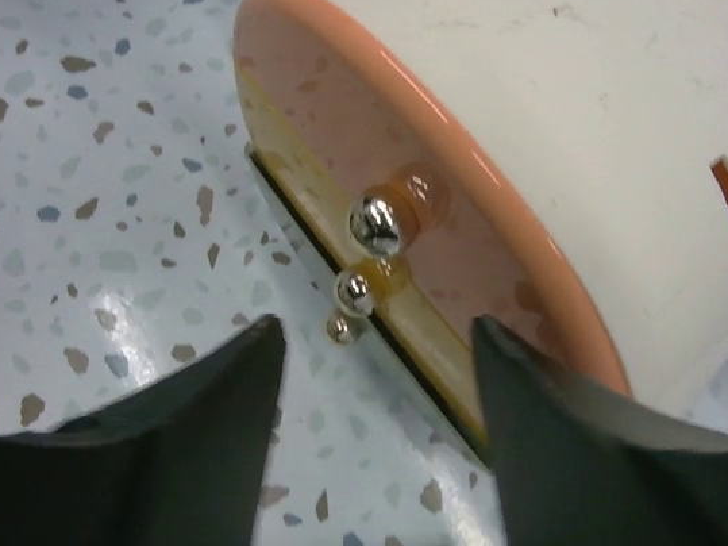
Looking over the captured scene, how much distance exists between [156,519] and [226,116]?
1.246ft

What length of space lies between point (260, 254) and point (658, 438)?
1.095 ft

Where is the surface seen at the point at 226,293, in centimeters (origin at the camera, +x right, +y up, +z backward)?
(-9.4, -1.4, -36.9)

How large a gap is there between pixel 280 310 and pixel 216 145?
136 millimetres

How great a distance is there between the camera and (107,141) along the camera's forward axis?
1.300 feet

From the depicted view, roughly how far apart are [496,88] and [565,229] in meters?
0.039

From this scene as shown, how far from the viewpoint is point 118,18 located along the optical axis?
0.427 meters

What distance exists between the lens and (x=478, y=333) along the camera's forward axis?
13.9 cm

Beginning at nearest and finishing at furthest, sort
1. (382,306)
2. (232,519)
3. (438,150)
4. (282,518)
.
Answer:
1. (232,519)
2. (438,150)
3. (382,306)
4. (282,518)

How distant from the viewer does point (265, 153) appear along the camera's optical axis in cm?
26.6

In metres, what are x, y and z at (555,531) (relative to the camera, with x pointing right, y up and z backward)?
(0.029, -0.039, -0.078)

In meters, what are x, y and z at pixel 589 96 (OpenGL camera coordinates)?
(0.058, 0.045, -0.133)

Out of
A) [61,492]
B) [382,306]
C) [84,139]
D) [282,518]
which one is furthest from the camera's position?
[84,139]

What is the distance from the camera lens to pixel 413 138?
137 millimetres

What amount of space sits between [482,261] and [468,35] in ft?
0.196

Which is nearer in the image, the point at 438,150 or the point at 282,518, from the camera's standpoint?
the point at 438,150

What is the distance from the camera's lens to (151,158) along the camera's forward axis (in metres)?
0.394

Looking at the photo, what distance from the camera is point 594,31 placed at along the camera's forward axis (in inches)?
5.47

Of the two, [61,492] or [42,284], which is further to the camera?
[42,284]

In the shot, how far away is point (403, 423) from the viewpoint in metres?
0.351

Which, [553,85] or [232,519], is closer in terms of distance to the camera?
[232,519]

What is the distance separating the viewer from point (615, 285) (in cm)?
12.7

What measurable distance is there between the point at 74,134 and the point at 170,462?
15.62 inches
